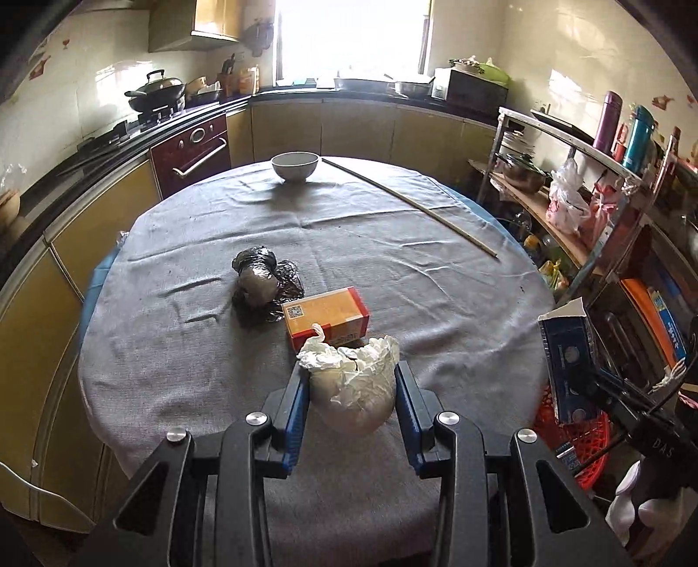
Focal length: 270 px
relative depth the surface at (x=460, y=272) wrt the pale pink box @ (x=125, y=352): Not in view.
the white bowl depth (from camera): 56.0 centimeters.
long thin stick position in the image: (x=411, y=205)
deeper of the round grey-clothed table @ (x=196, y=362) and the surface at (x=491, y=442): The round grey-clothed table @ (x=196, y=362).
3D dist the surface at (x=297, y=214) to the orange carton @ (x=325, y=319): 30.1 centimeters.
